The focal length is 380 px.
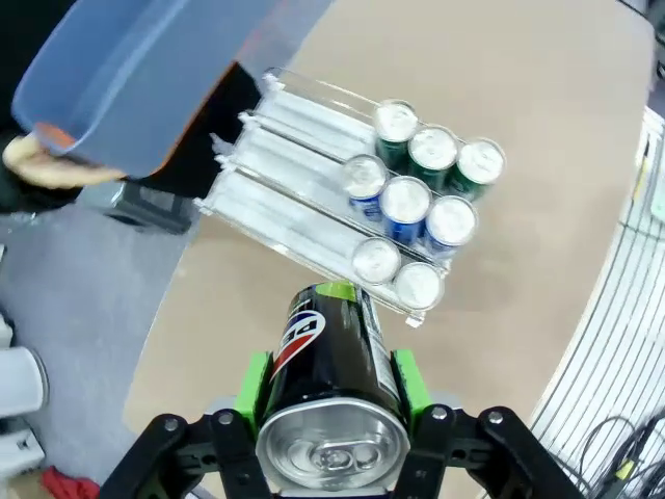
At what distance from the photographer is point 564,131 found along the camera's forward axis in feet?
1.59

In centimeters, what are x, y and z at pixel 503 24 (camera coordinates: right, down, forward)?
(29.2, -39.2, 51.4)

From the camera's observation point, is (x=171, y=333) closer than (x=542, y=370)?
No

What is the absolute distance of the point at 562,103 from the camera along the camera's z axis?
487 millimetres

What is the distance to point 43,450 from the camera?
168.0 cm

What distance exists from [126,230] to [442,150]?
1704mm

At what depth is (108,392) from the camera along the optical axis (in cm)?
158.1

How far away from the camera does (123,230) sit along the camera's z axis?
1.65m

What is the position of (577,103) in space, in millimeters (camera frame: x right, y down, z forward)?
(395, -240, 482)

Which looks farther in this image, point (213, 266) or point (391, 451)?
point (213, 266)

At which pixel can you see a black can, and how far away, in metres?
(330,368), 0.115 metres

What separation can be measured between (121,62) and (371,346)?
421mm

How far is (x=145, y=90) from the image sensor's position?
231mm

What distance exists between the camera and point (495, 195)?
19.63 inches

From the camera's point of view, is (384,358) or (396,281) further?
(396,281)

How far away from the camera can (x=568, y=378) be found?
56.7 centimetres

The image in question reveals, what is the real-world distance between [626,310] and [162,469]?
30.29 inches

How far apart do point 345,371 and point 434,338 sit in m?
0.42
